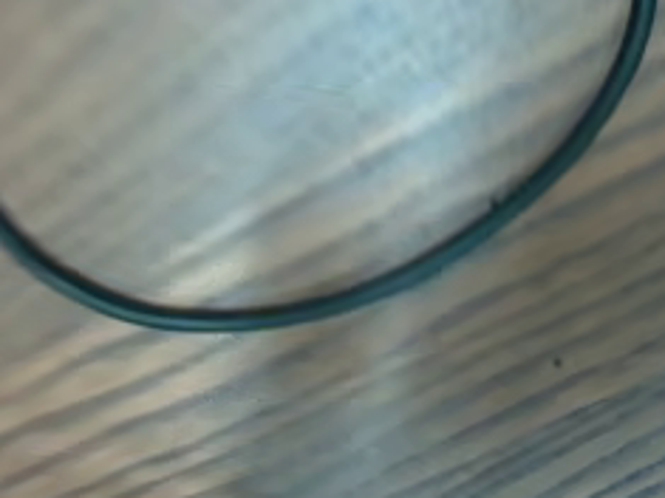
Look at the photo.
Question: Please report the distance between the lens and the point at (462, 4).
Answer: The distance from the camera to the point at (462, 4) is 0.183 m.

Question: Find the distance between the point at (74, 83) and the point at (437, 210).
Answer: The segment joining the point at (74, 83) and the point at (437, 210) has a length of 0.083 m.

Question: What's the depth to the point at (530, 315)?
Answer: The camera is separated from the point at (530, 315) by 0.190 m.

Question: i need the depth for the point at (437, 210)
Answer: From the lens, the point at (437, 210) is about 0.190 m away.

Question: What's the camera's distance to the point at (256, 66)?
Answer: From where the picture was taken, the point at (256, 66) is about 0.193 m away.

